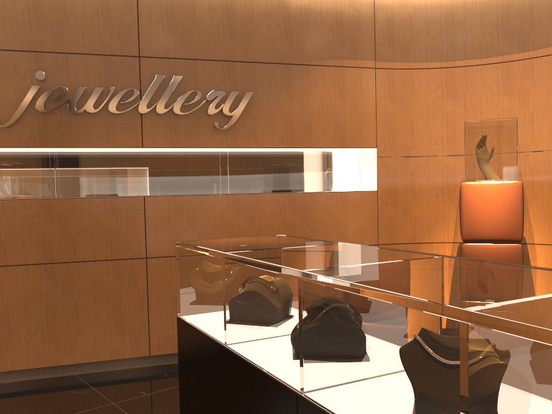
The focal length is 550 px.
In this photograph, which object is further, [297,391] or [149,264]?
[149,264]

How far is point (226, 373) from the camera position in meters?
2.17

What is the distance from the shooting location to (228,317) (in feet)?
7.06

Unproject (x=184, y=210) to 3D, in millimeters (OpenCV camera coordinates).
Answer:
(-778, 32, 4717)

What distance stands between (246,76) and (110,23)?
118 centimetres

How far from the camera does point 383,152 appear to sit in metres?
5.23

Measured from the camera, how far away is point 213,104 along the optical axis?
4.71m

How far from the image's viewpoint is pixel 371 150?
520 cm

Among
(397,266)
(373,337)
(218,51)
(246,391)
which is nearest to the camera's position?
(373,337)

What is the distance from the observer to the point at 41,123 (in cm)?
440

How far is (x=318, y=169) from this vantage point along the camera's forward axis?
16.6 ft

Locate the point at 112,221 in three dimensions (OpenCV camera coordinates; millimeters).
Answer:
(-1337, 123, 4561)

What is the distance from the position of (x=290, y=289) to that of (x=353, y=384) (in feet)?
1.25

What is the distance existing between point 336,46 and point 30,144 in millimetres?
2757

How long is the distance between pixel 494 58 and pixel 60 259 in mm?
4199

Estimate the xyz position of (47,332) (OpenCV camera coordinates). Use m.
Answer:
(-1.82, 1.00, 4.43)

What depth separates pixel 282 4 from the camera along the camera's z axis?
492cm

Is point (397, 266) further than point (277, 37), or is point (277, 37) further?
point (277, 37)

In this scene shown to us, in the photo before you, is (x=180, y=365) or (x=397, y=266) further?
(x=180, y=365)

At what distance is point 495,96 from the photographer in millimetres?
5080

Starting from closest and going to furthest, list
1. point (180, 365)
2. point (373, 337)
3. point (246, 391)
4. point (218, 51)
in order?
point (373, 337)
point (246, 391)
point (180, 365)
point (218, 51)

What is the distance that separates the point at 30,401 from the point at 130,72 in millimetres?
2630

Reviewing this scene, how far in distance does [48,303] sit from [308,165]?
2.47 metres
